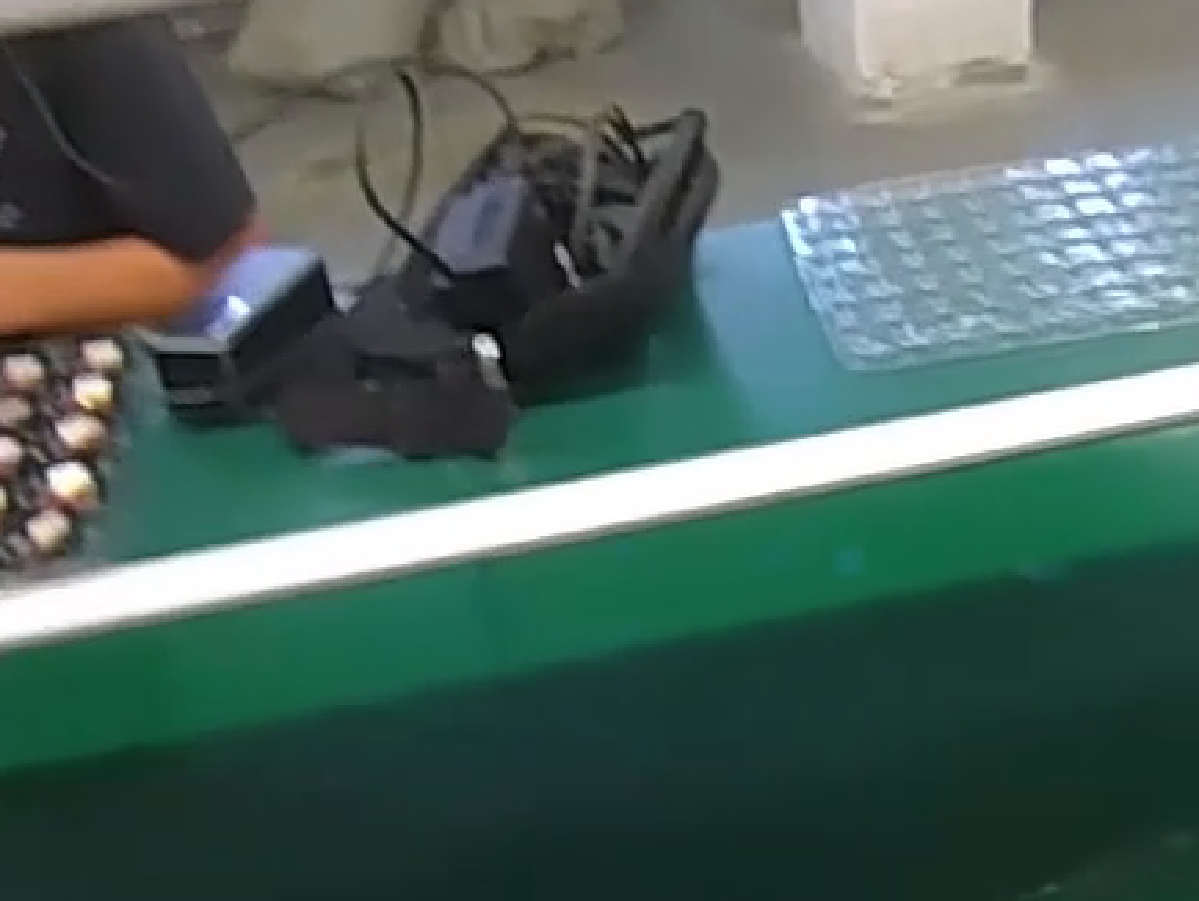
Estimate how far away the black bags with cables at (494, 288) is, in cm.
92.2
